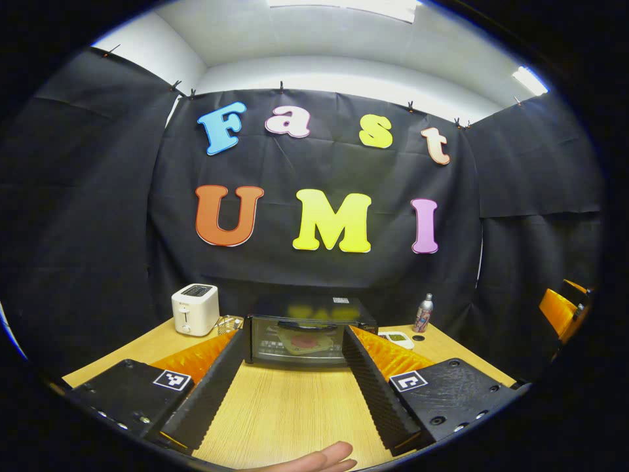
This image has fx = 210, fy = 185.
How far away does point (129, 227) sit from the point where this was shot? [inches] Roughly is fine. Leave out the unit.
24
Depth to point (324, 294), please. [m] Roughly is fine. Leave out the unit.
0.81
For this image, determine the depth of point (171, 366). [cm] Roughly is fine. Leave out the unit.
7
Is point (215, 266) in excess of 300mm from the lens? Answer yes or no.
Yes.
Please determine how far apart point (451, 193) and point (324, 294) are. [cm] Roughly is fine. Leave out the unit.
83
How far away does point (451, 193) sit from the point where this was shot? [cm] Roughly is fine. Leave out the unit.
87
